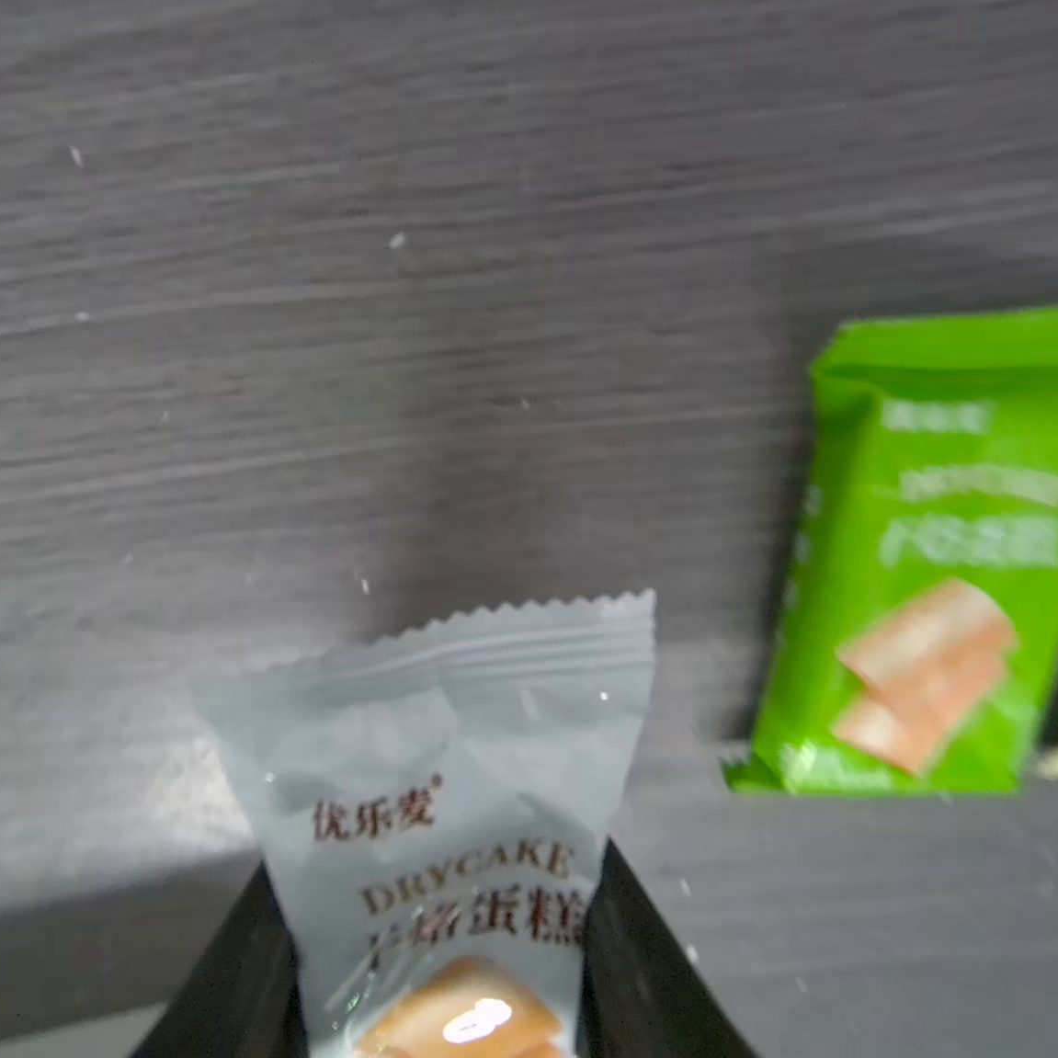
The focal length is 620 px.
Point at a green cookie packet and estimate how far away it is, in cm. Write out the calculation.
Position in the image: (961, 493)
Endpoints: (890, 793), (992, 314)
Apparent size = sqrt((992 - 890)^2 + (793 - 314)^2) = 490 px
Actual size: about 7.7 cm
Distance = focal length * actual size / apparent size = 620 * 7.7 / 490 = 9.7 cm
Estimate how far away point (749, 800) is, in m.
0.13
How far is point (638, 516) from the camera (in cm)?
11.4
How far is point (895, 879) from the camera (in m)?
0.13
